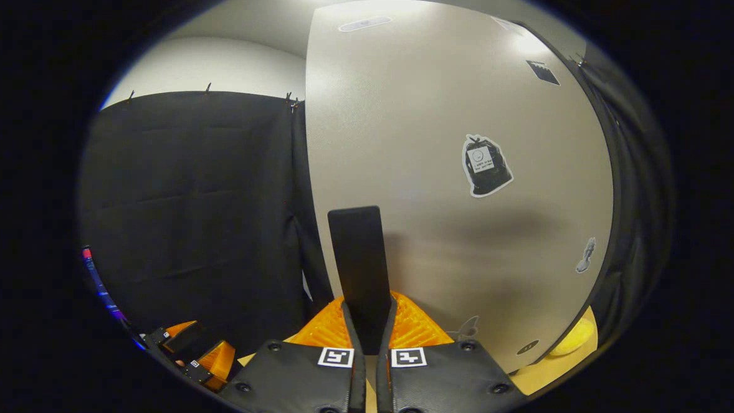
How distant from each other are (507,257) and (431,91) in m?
0.17

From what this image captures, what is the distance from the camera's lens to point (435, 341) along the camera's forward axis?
7.6 cm

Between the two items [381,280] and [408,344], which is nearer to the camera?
[408,344]

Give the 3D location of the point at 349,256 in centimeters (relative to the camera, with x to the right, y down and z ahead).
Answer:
(-1.2, 4.0, 13.2)

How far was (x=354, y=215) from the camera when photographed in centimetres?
12.8

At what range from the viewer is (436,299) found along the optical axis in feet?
0.48

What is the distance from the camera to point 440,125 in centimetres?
13.7

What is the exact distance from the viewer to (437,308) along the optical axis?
14.4cm

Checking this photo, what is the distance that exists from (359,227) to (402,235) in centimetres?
4.4

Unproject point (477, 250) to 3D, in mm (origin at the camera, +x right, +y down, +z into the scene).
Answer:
(84, 38, 131)

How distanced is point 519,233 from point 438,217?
0.07m

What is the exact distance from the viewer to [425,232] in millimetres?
149

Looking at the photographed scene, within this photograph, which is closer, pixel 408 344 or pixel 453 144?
pixel 408 344

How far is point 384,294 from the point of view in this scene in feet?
0.43

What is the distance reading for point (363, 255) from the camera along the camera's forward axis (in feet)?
0.43

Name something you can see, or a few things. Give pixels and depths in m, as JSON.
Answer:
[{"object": "door", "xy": [446, 104], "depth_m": 0.131}, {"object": "handle", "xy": [357, 260], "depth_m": 0.131}]

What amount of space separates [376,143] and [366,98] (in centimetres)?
5.7
